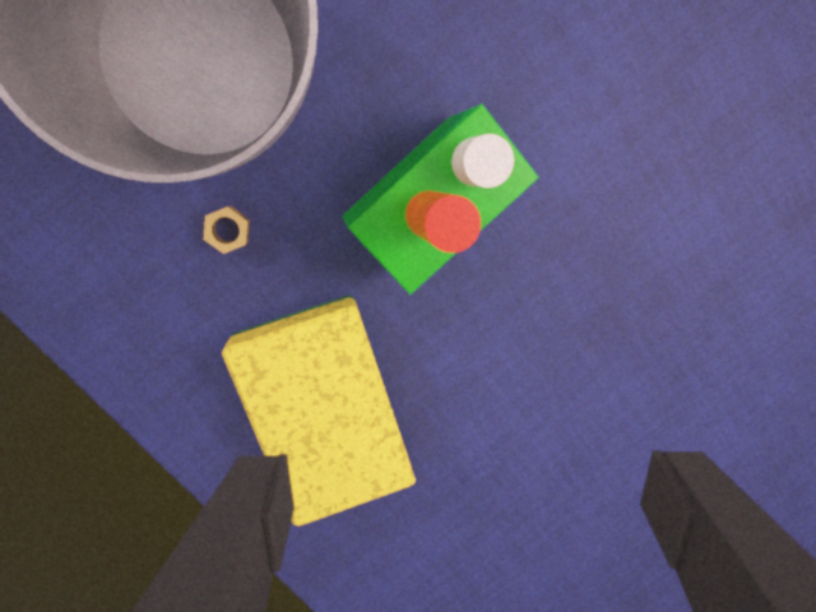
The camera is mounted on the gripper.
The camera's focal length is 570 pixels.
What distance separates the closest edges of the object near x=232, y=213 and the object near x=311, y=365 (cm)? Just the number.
4.0
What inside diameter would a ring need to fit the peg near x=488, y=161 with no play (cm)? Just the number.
1.9
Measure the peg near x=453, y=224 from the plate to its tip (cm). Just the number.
4.3
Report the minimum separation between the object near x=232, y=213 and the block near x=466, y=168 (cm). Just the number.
4.5
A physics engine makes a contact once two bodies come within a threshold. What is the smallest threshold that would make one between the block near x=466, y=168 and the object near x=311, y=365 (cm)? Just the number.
2.4
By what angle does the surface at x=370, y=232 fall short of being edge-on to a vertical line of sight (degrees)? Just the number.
90
